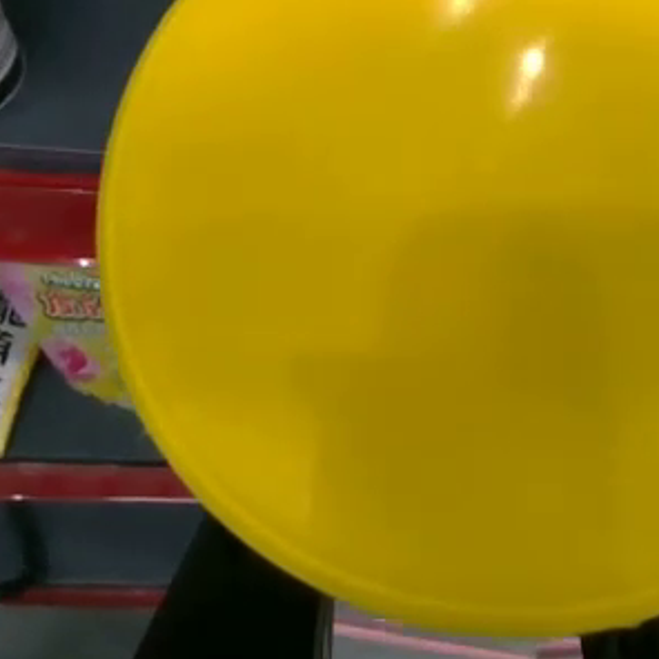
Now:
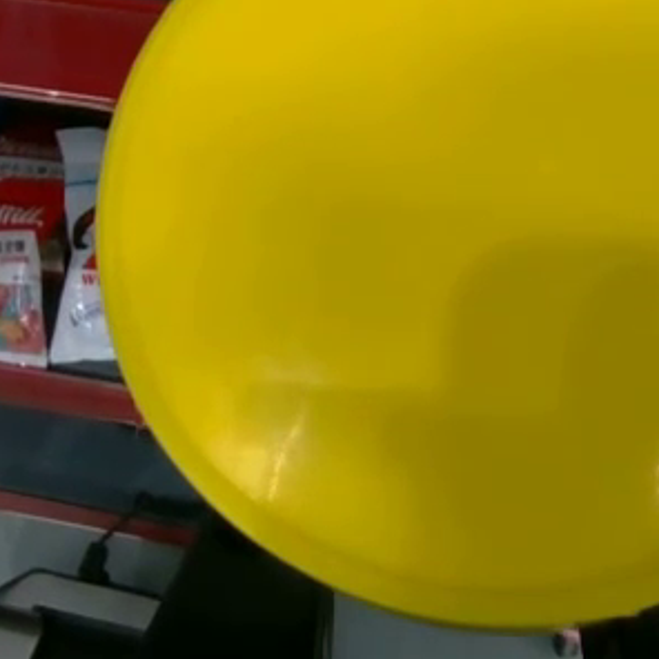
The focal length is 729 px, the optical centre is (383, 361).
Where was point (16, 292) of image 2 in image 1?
out of view
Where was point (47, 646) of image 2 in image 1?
out of view
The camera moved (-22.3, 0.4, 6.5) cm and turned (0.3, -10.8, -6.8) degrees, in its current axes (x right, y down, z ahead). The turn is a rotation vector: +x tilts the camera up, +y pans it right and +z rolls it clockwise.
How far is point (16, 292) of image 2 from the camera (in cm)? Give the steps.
In image 1: out of view, so can't triangulate
Depth by eye ~ 65.3 cm
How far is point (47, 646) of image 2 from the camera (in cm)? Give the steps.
In image 1: out of view, so can't triangulate
Depth by eye ~ 28.0 cm
